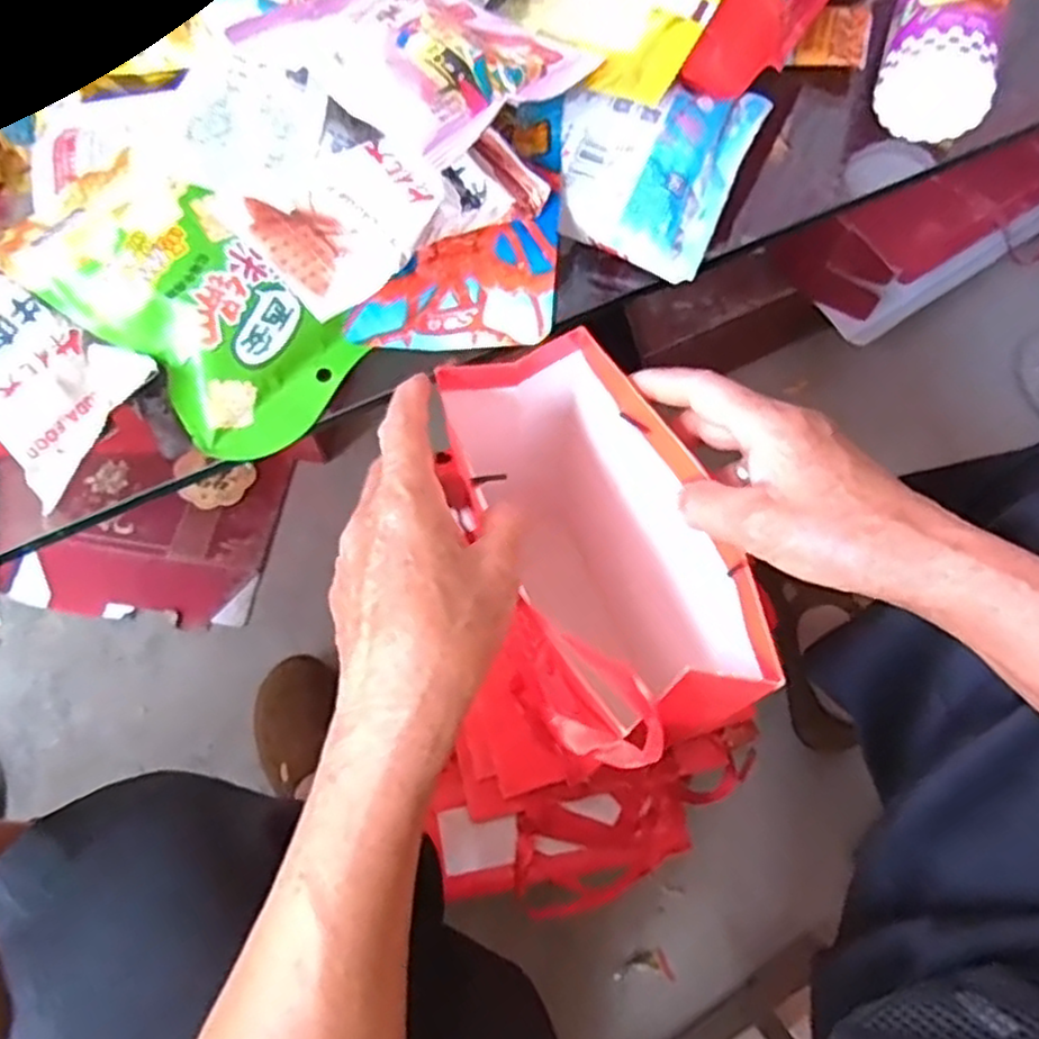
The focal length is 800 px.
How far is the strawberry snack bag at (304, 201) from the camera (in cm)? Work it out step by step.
Edge pixels: (203, 58), (401, 268)
Physical size ≈ 12.9 cm
Apparent size = √((401 - 203)² + (268 - 58)²) = 289 px
Depth = focal length · physical size / apparent size = 800 · 12.9 / 289 = 35.7 cm
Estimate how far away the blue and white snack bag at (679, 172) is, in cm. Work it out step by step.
Edge pixels: (563, 108), (773, 108)
Physical size ≈ 10.6 cm
Apparent size = 773 - 563 = 210 px
Depth = focal length · physical size / apparent size = 800 · 10.6 / 210 = 40.4 cm
